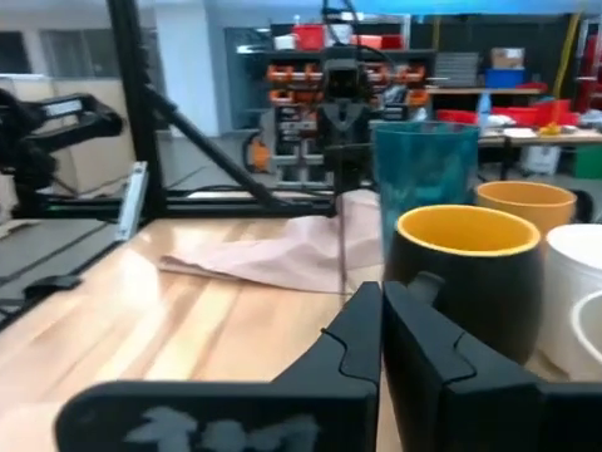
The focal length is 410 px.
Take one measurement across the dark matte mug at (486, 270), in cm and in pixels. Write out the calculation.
True span: about 9.8 cm
Opposite edges: (400, 218), (541, 303)
Span in the image = sqrt((541 - 400)^2 + (303 - 218)^2) = 165 px
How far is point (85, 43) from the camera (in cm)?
435.4
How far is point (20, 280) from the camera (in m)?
2.35
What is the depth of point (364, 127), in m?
0.55
